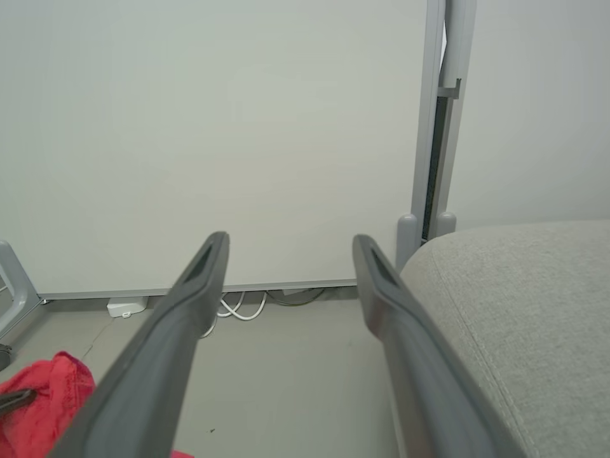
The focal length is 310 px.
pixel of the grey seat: (576, 319)
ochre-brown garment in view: No.
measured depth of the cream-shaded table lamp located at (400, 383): Cream-shaded table lamp not found.
